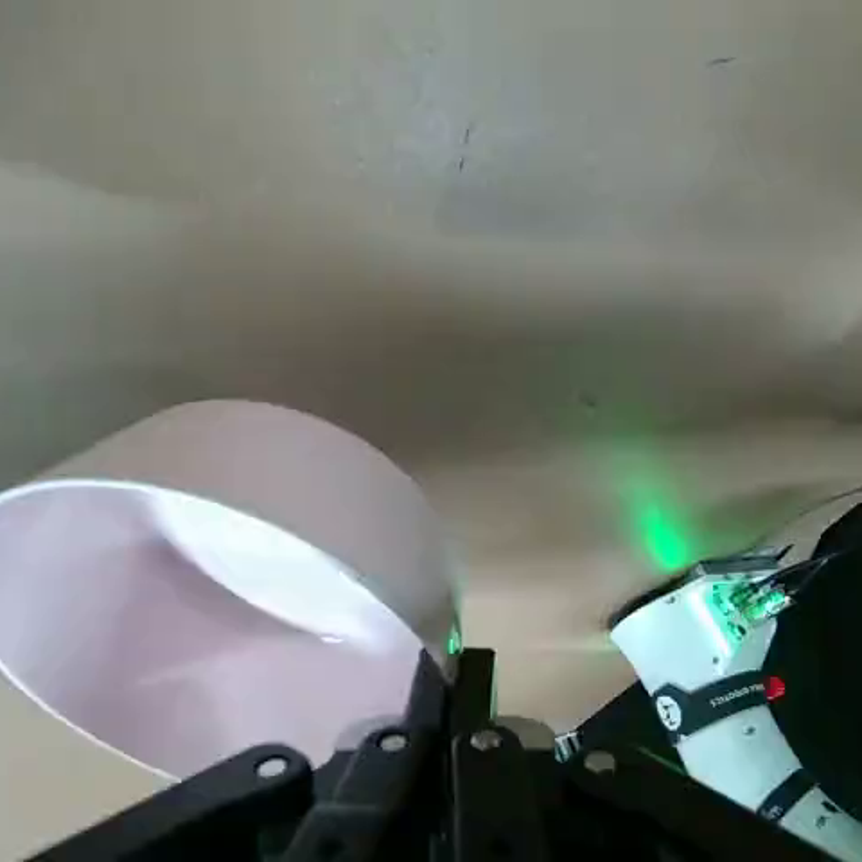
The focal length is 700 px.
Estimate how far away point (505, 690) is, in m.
0.886
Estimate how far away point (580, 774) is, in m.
0.100
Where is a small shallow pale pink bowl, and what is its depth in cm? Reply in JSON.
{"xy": [216, 584], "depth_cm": 22.0}
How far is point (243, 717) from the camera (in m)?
0.211
